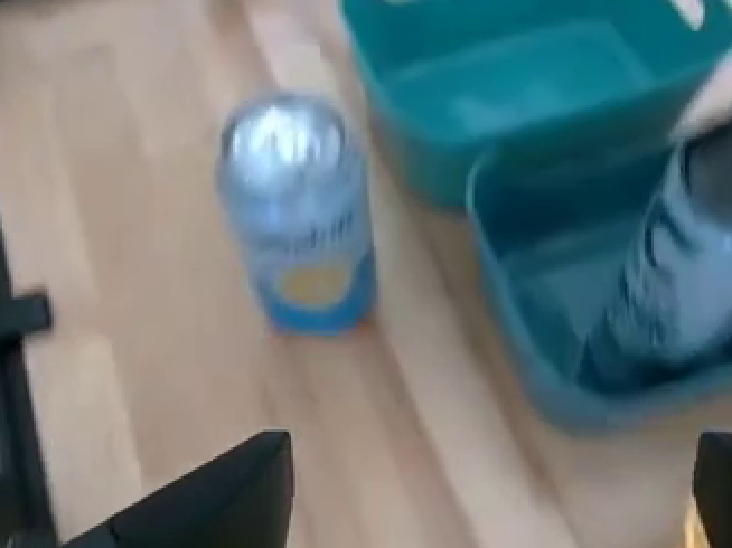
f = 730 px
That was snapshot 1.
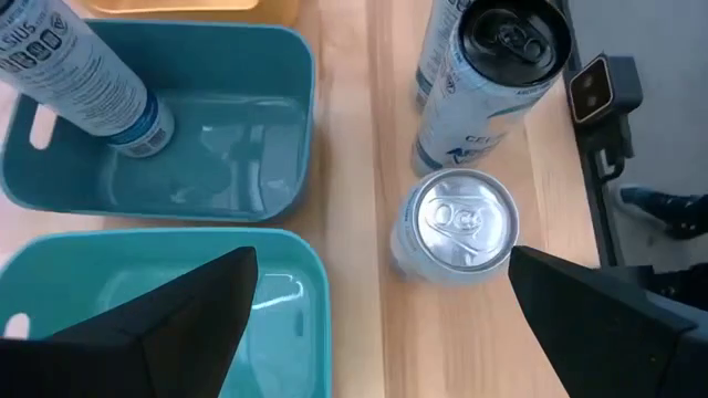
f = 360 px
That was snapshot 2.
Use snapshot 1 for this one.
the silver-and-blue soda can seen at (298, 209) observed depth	0.307 metres.
